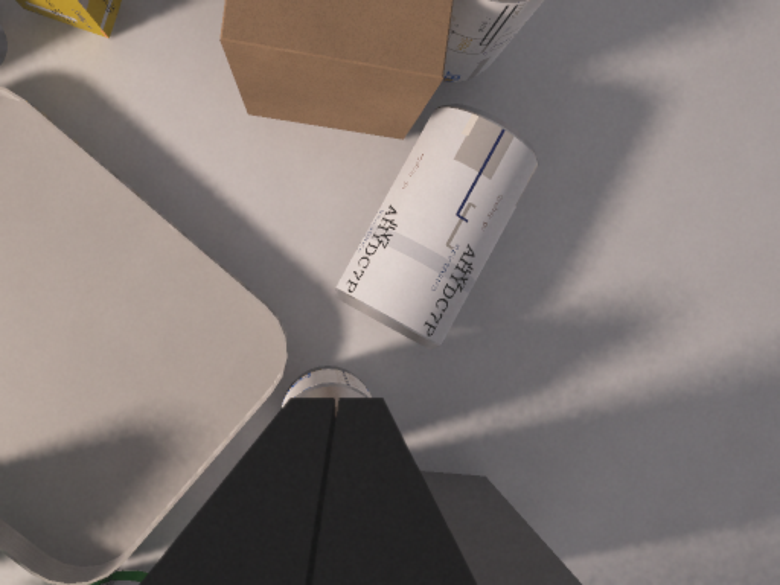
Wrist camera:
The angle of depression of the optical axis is 83°.
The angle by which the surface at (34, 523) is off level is 0°.
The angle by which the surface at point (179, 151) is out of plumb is 90°.
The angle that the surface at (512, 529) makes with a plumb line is 0°.
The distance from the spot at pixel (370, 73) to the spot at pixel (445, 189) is 3.0 inches.
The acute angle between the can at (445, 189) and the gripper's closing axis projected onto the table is 61°.
